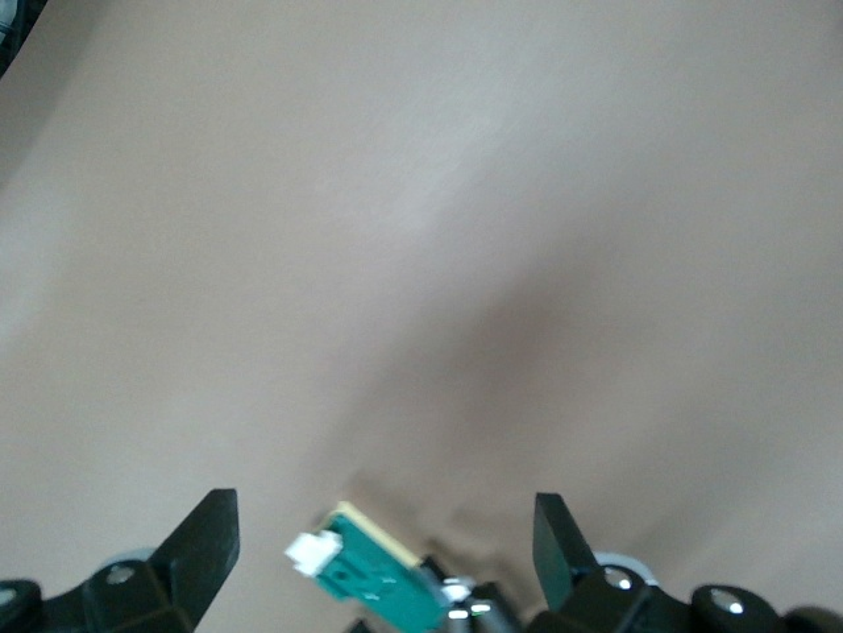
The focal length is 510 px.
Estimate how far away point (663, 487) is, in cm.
39.6
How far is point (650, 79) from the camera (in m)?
0.340
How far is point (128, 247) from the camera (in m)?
0.396
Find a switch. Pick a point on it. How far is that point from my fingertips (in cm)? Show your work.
Where the fingertips would meet: pixel (391, 504), depth ≈ 16.4 cm
Switch: pixel (376, 574), depth ≈ 39.2 cm
Forward = object depth - fingertip depth = 39.2 - 16.4 = 22.8 cm
Right of the fingertips ≈ -2.7 cm
Down from the fingertips ≈ 13.8 cm
Distance = sqrt(forward^2 + right^2 + down^2) = sqrt(22.8^2 + (-2.7)^2 + 13.8^2) = 26.8 cm
